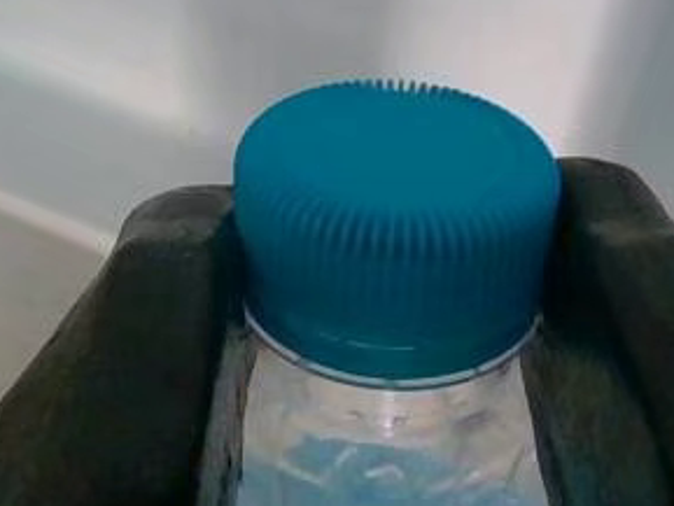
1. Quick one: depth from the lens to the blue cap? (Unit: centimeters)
7.6 centimeters
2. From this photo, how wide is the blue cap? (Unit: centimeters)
2.7 centimeters
